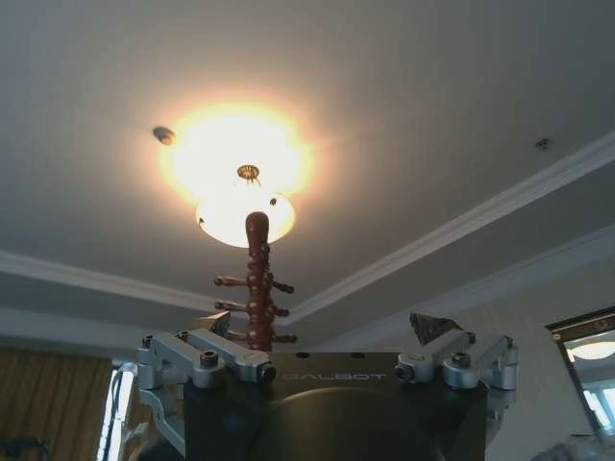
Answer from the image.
**Question:** How far does the spot at column 600, row 93 lie from the point of view of this shot? Roughly is fine.
**Answer:** Roughly 2.1 m.

**Question:** Guess how far the spot at column 213, row 69 is from the lens. Roughly is fine.
**Answer:** Roughly 1.8 m.

**Question:** What's the spatial distance between the spot at column 594, row 45 and the spot at column 457, row 312? Roughly is fine.
**Answer:** Roughly 2.8 m.

**Question:** How far does the spot at column 457, row 312 lie from the point of view of this shot? Roughly is fine.
**Answer:** Roughly 4.0 m.

**Question:** Next, the distance between the spot at column 213, row 69 and the spot at column 463, row 131. Roughly is fine.
**Answer:** Roughly 1.5 m.

